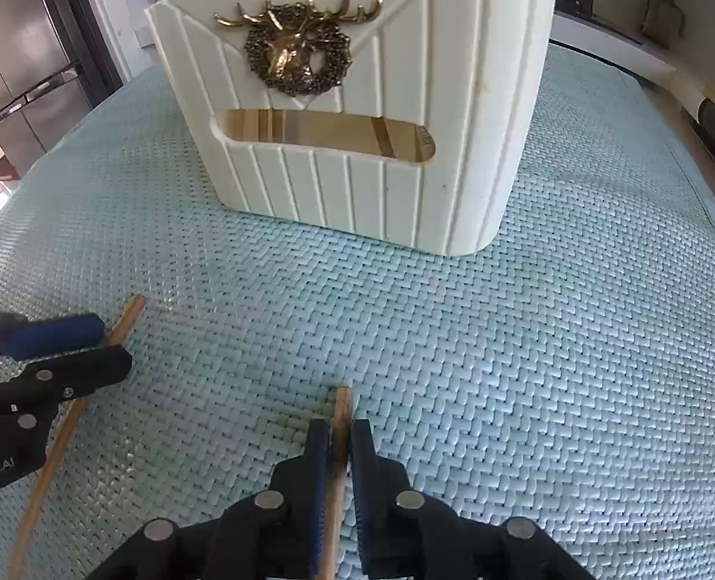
Q: Find the distance between the surface at (161, 167) and the surface at (613, 230).
A: 30.8 cm
Q: Find the distance between the surface at (493, 450) and the surface at (190, 125).
A: 18.7 cm
Q: Find the distance between the surface at (30, 338) and the surface at (471, 168).
A: 19.1 cm
Q: What depth would a depth sensor at the camera report for the surface at (471, 168)?
A: 11.5 cm
Q: Could you estimate how far the surface at (324, 116) is from the camera?
A: 12.0 cm
Q: Tell me the distance from the camera to the surface at (161, 167).
A: 23.0 cm
Q: From the camera's point of view, which is nearer: the surface at (30, 338) or the surface at (190, 125)?
A: the surface at (30, 338)
